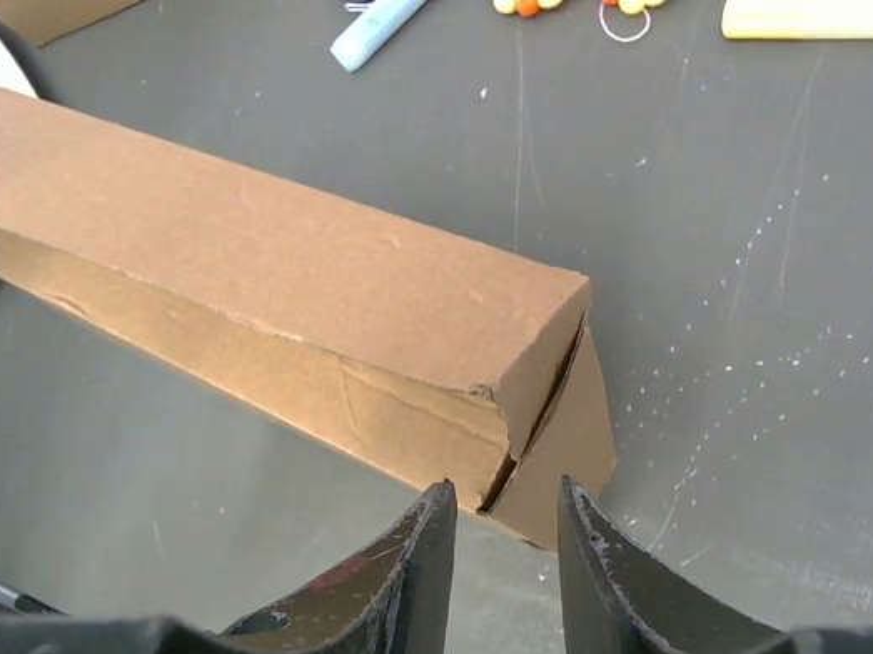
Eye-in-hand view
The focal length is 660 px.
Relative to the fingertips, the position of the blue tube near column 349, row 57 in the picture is higher.
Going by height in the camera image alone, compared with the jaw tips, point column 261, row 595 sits lower.
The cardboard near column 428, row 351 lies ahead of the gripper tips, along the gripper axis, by 37 millimetres.
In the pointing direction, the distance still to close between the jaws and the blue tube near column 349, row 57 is 368 millimetres.
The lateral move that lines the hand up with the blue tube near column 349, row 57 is 108 millimetres to the left.
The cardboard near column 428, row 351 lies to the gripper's left.
